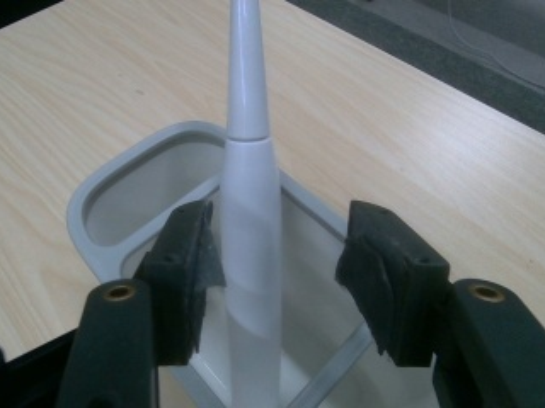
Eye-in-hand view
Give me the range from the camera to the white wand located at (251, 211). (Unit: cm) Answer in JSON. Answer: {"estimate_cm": 12.3}
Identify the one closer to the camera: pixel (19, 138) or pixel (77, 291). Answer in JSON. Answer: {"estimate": "pixel (77, 291)"}
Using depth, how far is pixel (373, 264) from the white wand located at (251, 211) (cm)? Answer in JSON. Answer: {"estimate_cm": 4.9}
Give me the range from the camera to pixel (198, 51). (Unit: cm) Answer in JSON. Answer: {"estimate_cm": 35.4}
